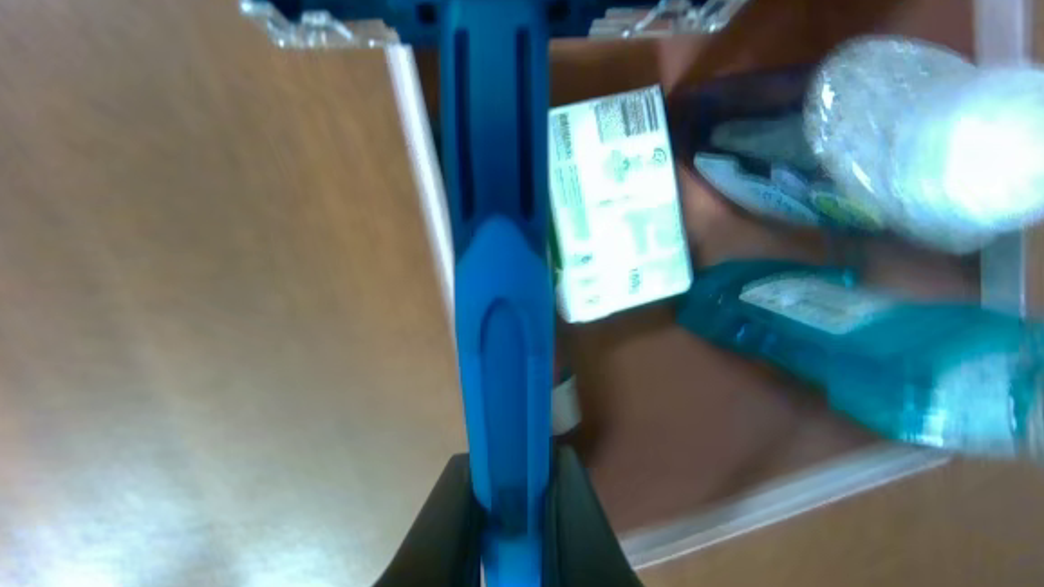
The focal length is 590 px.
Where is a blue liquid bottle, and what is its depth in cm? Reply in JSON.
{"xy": [945, 372], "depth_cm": 15.1}
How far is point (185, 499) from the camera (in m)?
0.25
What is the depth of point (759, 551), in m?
0.32
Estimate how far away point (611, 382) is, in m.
0.28
